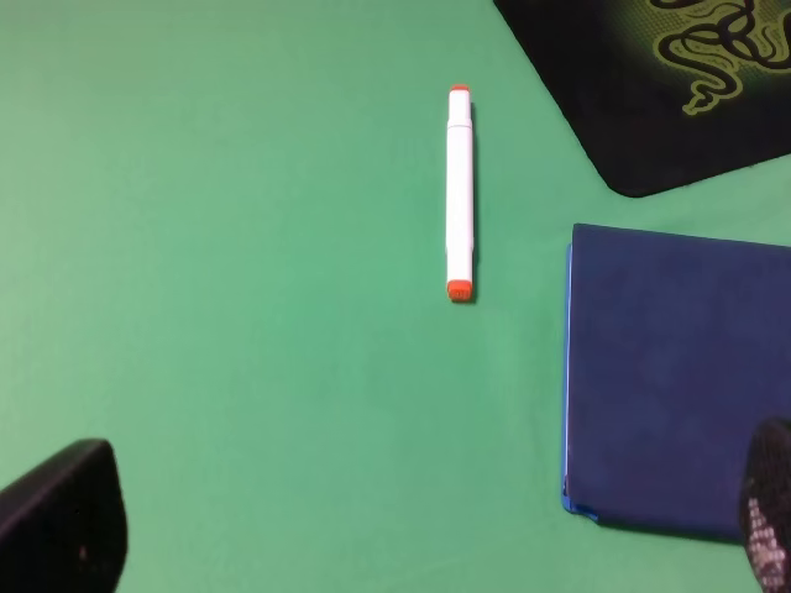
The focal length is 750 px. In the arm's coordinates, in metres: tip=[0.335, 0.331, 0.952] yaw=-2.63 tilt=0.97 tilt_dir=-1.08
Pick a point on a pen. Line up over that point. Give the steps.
Pen: at (457, 190)
Going straight down, the gripper lands: below the picture
Gap right in the picture ≈ 0.037 m
Gap up in the picture ≈ 0.243 m
Picture right, in the arm's axes = (cos(yaw), sin(yaw)) = (cos(-2.63), sin(-2.63)) = (-0.872, -0.490)
Picture up, in the arm's axes = (-sin(yaw), cos(yaw)) = (0.490, -0.872)
Move = gap right * picture right + gap up * picture up = 0.037 * (-0.872, -0.490) + 0.243 * (0.490, -0.872) = (0.087, -0.230) m
Target = tip + move = (0.335, 0.331) + (0.087, -0.230) = (0.422, 0.101) m
Length of the move = sqrt(0.087^2 + (-0.230)^2) = 0.246 m
Lined up already (within 0.02 m)? 0.246 >= 0.02, so no
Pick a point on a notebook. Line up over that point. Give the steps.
Notebook: at (674, 372)
Going straight down, the gripper lands: below the picture
Gap right in the picture ≈ 0.137 m
Gap up in the picture ≈ 0.128 m
Picture right, in the arm's axes = (cos(yaw), sin(yaw)) = (cos(-2.63), sin(-2.63)) = (-0.872, -0.490)
Picture up, in the arm's axes = (-sin(yaw), cos(yaw)) = (0.490, -0.872)
Move = gap right * picture right + gap up * picture up = 0.137 * (-0.872, -0.490) + 0.128 * (0.490, -0.872) = (-0.057, -0.179) m
Target = tip + move = (0.335, 0.331) + (-0.057, -0.179) = (0.278, 0.152) m
Length of the move = sqrt((-0.057)^2 + (-0.179)^2) = 0.188 m
Lined up already (within 0.02 m)? 0.188 >= 0.02, so no
